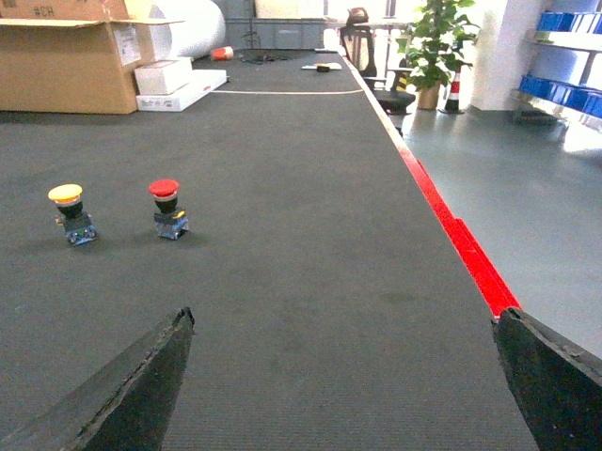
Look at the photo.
I'd like the distance from the camera to the spot at pixel (245, 333). Measure in centimetres.
39.1 cm

How far does the spot at pixel (245, 333) sit from the spot at pixel (182, 414) in centimetres?
9.9 cm

how far away is the spot at pixel (357, 155) from the spot at pixel (237, 392)
Measure in centimetres.
64.7 cm

i need the depth for the spot at pixel (237, 392)
Measure in centimetres.
33.2 cm

I need to know: is the spot at pixel (391, 410) nearer the camera than the spot at pixel (357, 155) is?
yes

If you measured straight from the spot at pixel (36, 134) to the spot at pixel (391, 410) with a ruler, what would you get in centimetres?
108.9 cm

